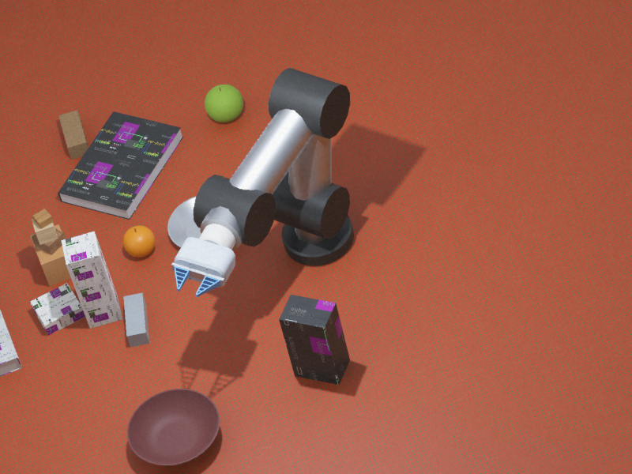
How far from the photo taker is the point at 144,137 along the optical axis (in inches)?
191.34

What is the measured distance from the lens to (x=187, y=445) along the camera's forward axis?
4.337m

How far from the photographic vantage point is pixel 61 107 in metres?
5.004

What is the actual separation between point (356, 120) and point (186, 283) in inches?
20.77

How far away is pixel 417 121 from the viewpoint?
4.801 metres

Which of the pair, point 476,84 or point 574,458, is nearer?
point 574,458

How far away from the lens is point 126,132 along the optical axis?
16.004 ft

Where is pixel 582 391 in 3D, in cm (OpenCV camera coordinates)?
(49.3, 28.5, 427.6)

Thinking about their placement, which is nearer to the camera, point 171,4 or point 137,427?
point 137,427

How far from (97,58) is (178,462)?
1.152 meters

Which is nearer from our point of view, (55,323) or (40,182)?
(55,323)

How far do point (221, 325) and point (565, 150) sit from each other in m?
0.786

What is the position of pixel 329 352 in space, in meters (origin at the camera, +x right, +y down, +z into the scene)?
(0.024, 0.215, 4.306)

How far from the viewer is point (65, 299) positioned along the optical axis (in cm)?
459.1

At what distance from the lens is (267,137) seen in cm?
437.5

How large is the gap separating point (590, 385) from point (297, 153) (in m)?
0.702

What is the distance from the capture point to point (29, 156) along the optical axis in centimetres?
491.9
